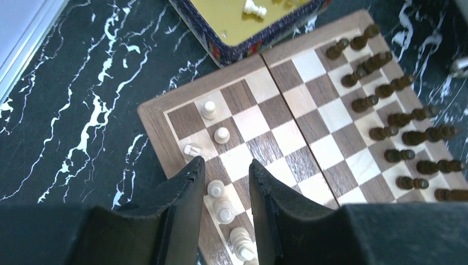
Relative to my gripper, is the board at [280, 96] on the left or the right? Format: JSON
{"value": "right"}
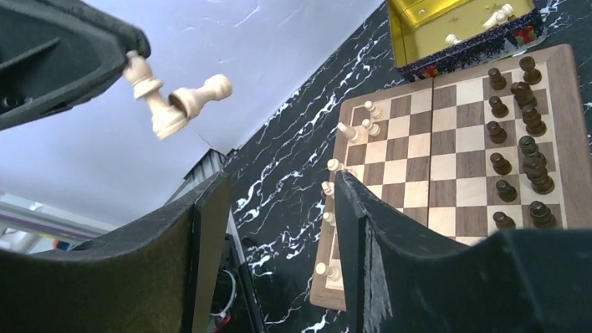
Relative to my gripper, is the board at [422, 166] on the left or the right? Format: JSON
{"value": "right"}
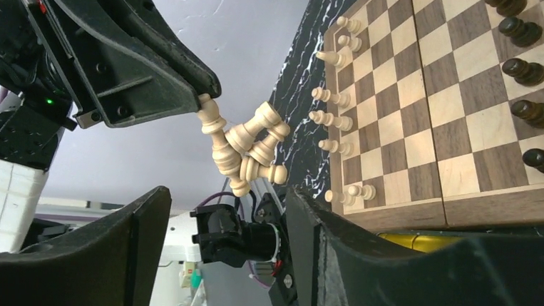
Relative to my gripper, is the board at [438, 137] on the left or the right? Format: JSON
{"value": "right"}
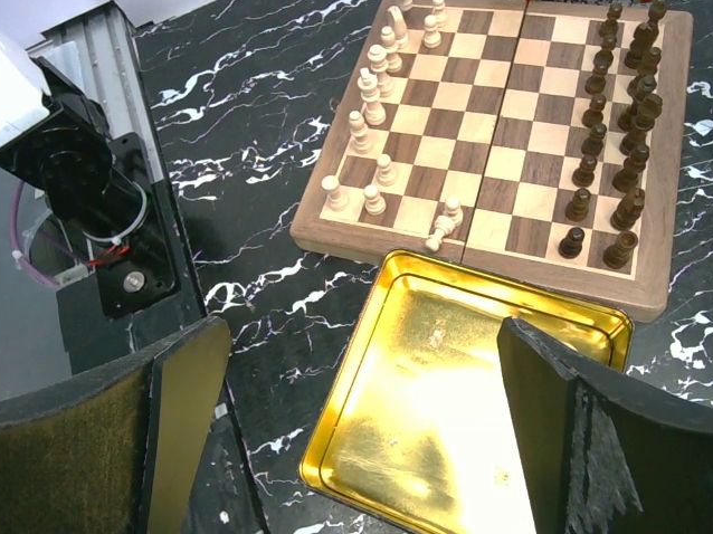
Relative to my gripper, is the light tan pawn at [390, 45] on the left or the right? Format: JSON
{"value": "right"}
